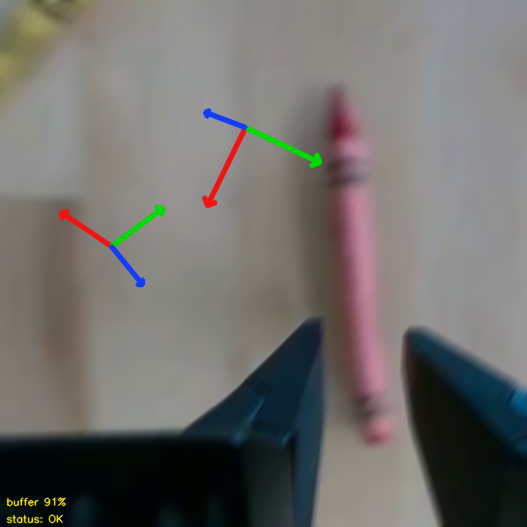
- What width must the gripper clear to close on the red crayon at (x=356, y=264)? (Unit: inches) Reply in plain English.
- Best guess: 0.4 inches.
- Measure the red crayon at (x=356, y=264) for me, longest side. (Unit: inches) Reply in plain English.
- I'd guess 3.9 inches.
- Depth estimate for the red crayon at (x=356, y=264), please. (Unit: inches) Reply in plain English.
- 5.0 inches from the camera.
